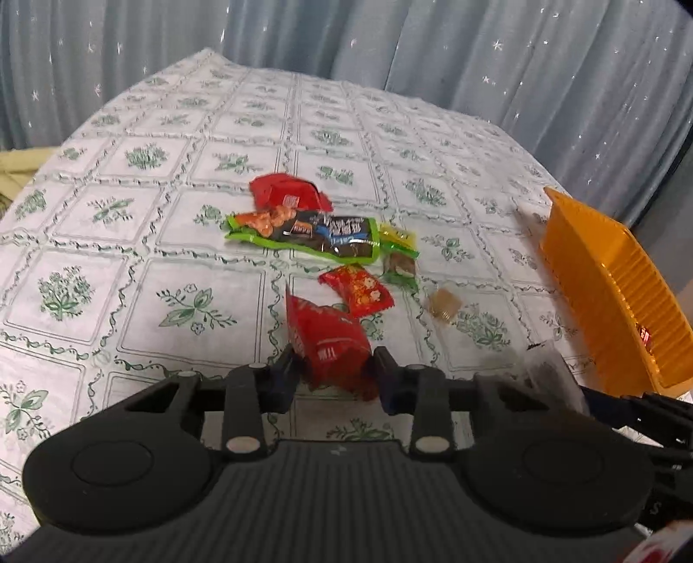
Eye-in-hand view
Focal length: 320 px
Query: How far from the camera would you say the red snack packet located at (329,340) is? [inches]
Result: About 5.1in.
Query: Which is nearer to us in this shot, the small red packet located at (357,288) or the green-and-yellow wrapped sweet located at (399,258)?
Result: That would be the small red packet.
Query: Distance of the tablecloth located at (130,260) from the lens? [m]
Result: It's about 0.191m away.
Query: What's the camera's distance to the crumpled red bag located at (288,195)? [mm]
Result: The depth is 252mm.
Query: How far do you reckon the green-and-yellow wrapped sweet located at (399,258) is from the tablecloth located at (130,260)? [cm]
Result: I'd say 19.4cm.
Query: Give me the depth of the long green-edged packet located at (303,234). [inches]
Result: Around 8.9in.
